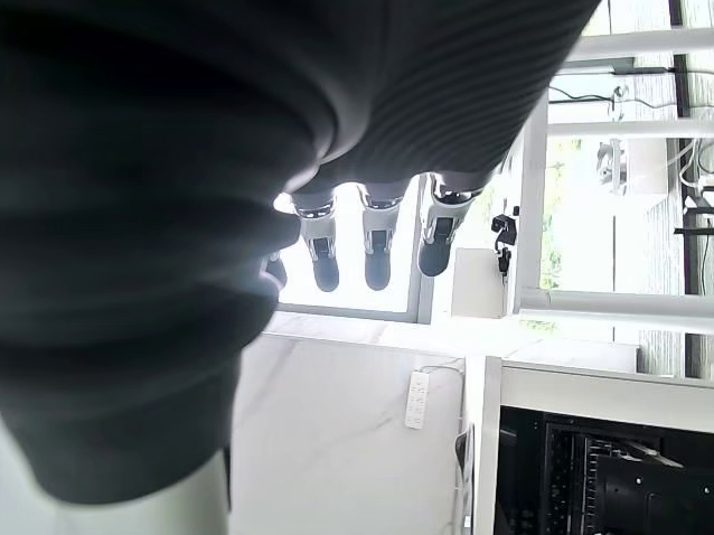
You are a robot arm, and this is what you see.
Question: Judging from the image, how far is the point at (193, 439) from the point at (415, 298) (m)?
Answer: 1.307 m

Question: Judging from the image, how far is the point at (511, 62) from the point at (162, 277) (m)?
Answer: 0.071 m

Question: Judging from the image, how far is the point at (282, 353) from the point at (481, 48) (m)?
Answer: 0.968 m

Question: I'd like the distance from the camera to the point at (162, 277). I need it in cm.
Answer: 5.0 cm

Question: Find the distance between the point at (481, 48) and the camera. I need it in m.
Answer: 0.064 m

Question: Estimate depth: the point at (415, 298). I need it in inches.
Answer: 52.7 in

